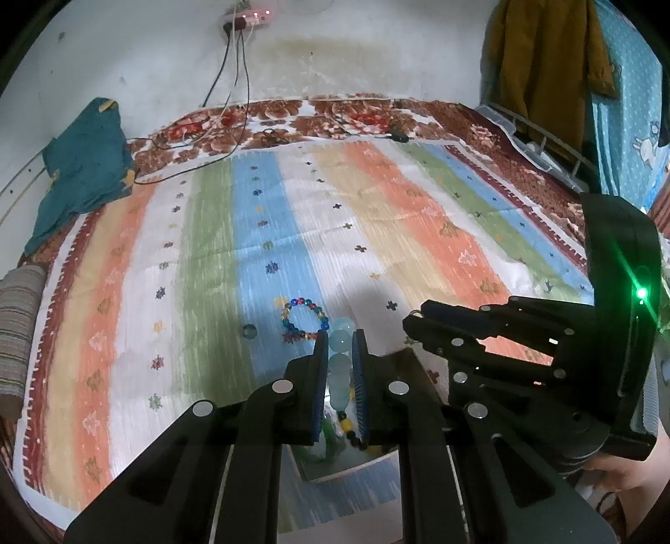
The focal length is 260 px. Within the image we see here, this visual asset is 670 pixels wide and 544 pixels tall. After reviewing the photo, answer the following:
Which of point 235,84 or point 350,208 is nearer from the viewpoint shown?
point 350,208

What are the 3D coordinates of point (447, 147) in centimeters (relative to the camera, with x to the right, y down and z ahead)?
(39.5, -47.2, 80.0)

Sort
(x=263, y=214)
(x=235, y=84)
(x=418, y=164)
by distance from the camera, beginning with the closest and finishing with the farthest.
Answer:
(x=263, y=214) → (x=418, y=164) → (x=235, y=84)

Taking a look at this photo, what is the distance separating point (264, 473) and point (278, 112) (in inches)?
39.35

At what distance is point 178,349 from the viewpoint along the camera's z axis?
0.275 meters

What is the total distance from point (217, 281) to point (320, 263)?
0.521ft

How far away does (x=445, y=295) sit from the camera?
36.7 cm

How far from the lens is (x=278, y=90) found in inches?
30.76

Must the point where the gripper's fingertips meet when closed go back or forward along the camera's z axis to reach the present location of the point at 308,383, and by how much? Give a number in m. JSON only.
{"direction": "back", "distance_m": 0.046}

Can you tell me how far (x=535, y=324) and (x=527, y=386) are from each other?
0.052 meters

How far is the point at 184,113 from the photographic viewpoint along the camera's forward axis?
705 millimetres

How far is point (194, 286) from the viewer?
0.344 m

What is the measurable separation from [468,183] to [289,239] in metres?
0.536

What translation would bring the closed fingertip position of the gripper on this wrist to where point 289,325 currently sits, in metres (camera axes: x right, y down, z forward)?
(-0.064, 0.029, 0.190)

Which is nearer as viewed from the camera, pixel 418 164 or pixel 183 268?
pixel 183 268

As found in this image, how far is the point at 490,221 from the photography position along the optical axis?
1.697 feet

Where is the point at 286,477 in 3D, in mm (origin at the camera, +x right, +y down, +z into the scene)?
(-53, 200, 195)

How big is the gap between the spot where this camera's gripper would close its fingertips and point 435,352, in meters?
0.060

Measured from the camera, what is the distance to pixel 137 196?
500 millimetres

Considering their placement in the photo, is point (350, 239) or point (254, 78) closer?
point (350, 239)

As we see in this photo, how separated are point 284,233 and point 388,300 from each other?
0.210 metres

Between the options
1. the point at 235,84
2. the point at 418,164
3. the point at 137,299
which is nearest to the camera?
the point at 137,299

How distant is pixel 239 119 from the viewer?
759mm

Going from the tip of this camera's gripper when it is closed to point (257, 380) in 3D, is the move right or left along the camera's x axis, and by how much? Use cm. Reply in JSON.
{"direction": "left", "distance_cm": 9.3}

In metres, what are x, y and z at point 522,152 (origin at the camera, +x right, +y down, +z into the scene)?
(0.831, -0.559, 0.849)

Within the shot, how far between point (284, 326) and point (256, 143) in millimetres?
626

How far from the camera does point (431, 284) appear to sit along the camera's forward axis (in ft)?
1.235
